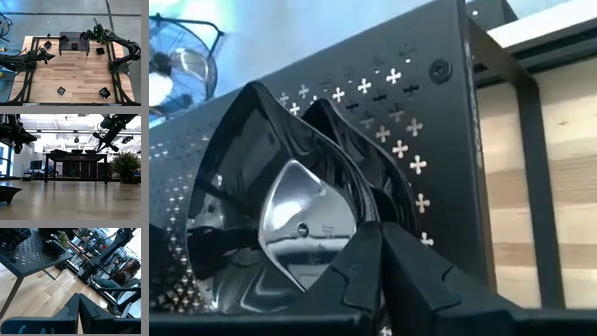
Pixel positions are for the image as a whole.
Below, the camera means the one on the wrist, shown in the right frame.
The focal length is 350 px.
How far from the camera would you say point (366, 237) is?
0.091 m

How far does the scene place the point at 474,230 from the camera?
134 mm

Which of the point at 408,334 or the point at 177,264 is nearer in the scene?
the point at 408,334

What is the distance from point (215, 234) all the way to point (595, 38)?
25.6 centimetres

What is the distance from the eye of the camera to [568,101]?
25.6 centimetres

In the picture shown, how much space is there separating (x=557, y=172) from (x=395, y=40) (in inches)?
6.62

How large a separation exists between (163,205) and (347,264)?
274mm

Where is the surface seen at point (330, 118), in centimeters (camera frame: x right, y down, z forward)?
(-1.8, -2.1, 14.7)

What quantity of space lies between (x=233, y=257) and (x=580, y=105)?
0.242 m

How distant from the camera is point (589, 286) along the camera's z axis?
0.245 metres

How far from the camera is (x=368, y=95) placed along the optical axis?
16.4 cm

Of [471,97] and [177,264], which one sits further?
[177,264]

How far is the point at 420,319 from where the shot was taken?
0.214ft

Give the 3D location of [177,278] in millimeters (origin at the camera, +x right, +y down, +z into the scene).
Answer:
(-155, 87, 266)

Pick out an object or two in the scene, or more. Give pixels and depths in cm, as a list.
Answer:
- glossy leaf-like plate (294, 213): 13.9 cm

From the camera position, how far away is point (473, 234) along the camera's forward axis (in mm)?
134

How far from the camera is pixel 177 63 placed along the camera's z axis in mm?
1789

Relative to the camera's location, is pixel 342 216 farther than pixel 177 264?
No
